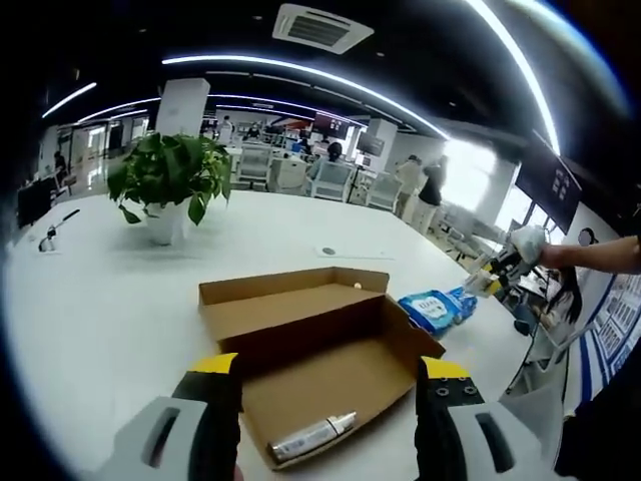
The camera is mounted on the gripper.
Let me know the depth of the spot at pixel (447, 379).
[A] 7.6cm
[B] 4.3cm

A

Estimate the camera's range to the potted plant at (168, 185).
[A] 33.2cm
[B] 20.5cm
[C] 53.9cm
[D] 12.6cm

A

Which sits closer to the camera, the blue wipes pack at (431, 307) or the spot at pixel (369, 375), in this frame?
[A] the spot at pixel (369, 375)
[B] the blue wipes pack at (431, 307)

A

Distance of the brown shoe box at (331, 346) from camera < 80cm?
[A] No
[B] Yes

B

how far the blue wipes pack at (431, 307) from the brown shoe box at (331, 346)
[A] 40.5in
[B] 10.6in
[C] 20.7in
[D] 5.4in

B

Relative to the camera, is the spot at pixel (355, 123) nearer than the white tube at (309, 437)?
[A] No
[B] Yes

A

